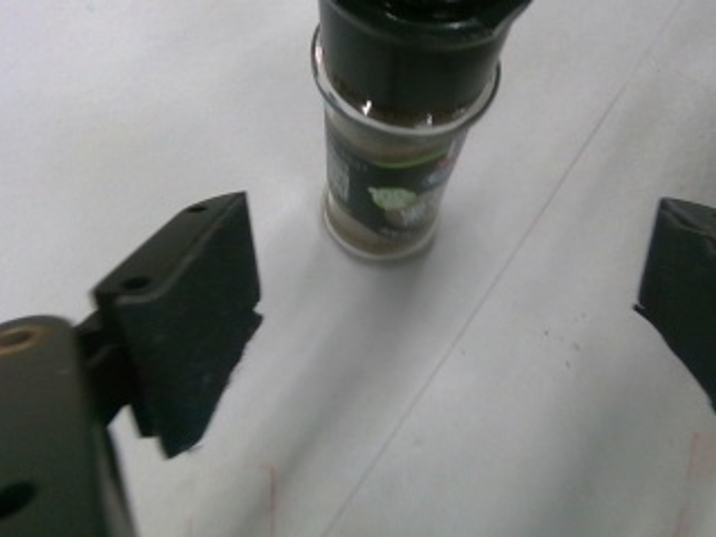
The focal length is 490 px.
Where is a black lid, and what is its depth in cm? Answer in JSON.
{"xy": [408, 50], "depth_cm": 8.5}
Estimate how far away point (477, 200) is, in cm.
18.9
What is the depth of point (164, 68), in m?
0.19
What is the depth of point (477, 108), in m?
0.11
